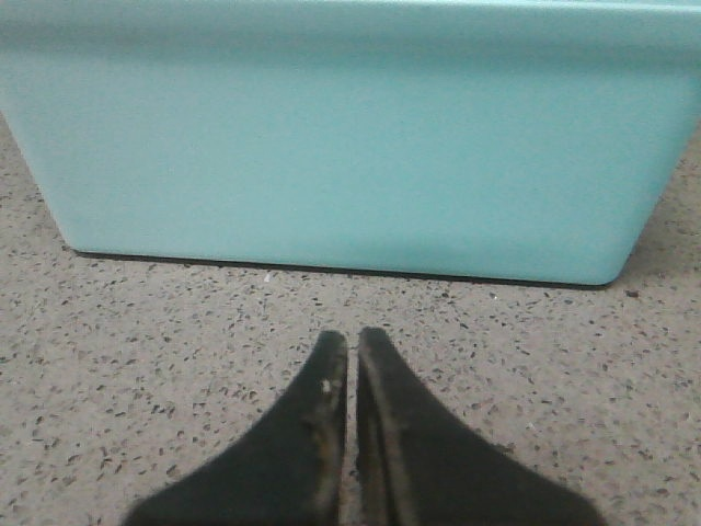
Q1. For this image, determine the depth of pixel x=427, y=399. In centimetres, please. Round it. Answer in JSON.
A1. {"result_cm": 8}

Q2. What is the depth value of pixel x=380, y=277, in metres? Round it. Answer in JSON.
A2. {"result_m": 0.21}

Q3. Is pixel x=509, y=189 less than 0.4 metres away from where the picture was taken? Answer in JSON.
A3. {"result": true}

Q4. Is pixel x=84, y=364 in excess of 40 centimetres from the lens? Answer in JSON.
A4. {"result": false}

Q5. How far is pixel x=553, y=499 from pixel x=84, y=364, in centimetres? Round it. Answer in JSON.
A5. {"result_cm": 16}

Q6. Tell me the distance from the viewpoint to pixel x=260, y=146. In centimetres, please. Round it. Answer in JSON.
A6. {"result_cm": 18}

